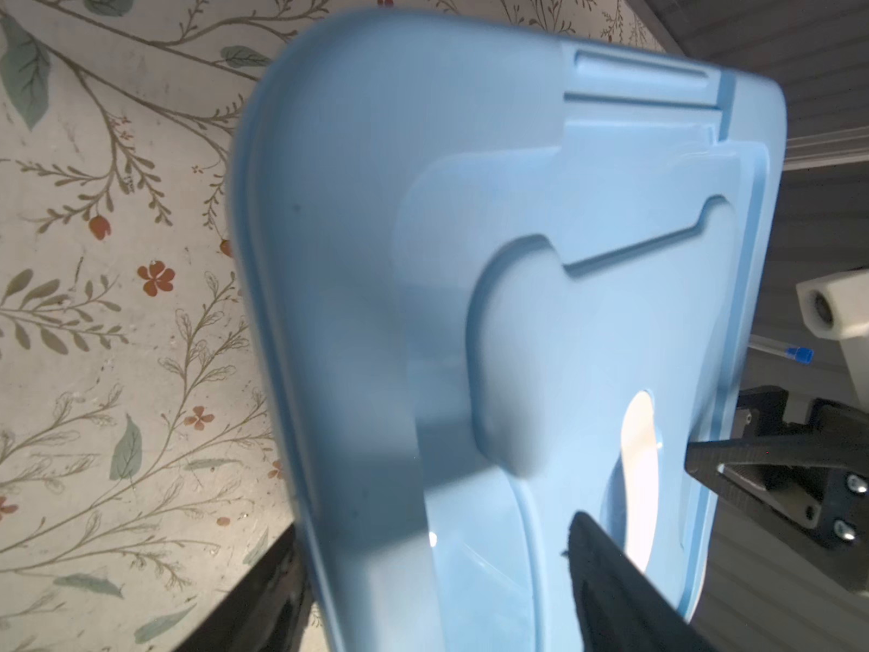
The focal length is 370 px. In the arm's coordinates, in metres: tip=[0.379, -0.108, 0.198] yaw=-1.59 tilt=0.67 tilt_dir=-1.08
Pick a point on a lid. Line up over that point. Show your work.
Lid: at (503, 195)
Spot straight below the gripper: (438, 537)
Gap right in the image ≈ 0.014 m
Gap up in the image ≈ 0.079 m
Image right, in the arm's axes = (cos(yaw), sin(yaw)) = (cos(-1.59), sin(-1.59)) = (-0.019, -1.000)
Image up, in the arm's axes = (-sin(yaw), cos(yaw)) = (1.000, -0.019)
Move = gap right × image right + gap up × image up = 0.014 × (-0.019, -1.000) + 0.079 × (1.000, -0.019) = (0.079, -0.016) m
New position = tip + move = (0.379, -0.108) + (0.079, -0.016) = (0.458, -0.124) m
Distance to move = √(0.079² + (-0.016)²) = 0.081 m
Lined up already (within 0.02 m)? 0.081 ≥ 0.02, so no
